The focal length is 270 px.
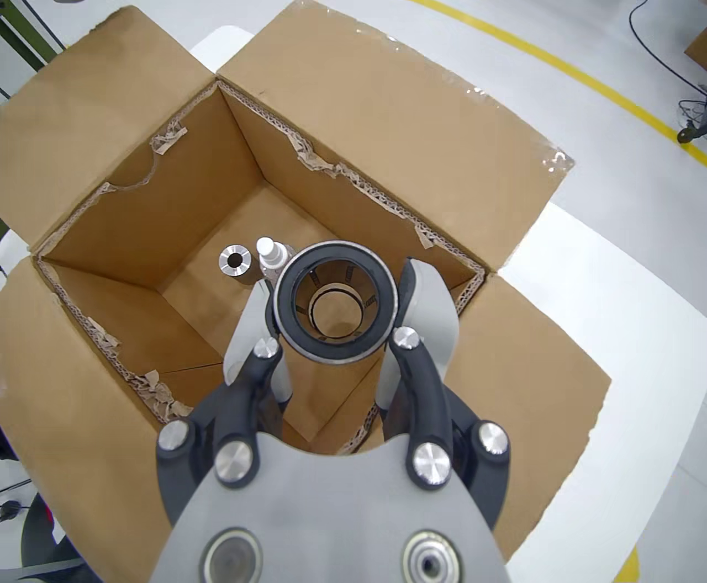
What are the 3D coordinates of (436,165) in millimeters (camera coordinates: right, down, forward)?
(72, -87, 203)

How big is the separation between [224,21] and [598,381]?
2086 mm

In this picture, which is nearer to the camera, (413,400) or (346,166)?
(413,400)

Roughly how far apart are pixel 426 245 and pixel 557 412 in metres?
0.148

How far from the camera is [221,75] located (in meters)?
0.239

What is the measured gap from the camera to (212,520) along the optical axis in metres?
0.048

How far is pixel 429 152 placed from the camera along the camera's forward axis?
0.676 ft

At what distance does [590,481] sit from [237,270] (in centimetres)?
49.5

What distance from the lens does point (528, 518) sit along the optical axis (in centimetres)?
15.2

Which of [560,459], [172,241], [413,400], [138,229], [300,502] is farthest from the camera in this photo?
[172,241]

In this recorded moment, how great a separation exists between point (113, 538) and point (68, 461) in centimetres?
6.2

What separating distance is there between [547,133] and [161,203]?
4.950 ft

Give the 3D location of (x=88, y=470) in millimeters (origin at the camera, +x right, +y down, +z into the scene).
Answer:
(-178, 137, 164)

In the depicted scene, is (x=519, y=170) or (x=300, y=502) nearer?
(x=300, y=502)

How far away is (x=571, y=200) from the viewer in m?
1.022

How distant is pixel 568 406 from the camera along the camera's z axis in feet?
0.548

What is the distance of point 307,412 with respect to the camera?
1.010 ft

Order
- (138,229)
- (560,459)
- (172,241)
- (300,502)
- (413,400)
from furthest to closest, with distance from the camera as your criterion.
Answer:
(172,241) → (138,229) → (560,459) → (413,400) → (300,502)

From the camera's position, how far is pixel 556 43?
4.186 ft

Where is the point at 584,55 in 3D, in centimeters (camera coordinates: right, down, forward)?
(130.1, -118.8, 124.3)

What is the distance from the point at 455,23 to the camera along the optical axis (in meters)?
1.361

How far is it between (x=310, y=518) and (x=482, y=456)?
45 millimetres

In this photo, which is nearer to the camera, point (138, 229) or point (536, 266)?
point (138, 229)
